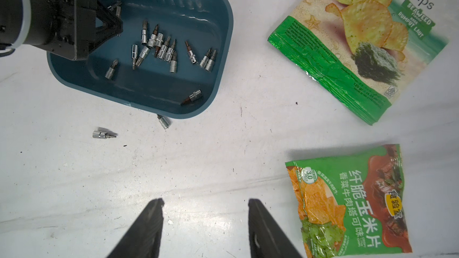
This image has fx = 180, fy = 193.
distance from fingertips to the snack bag @ x=348, y=189: 24.6 centimetres.
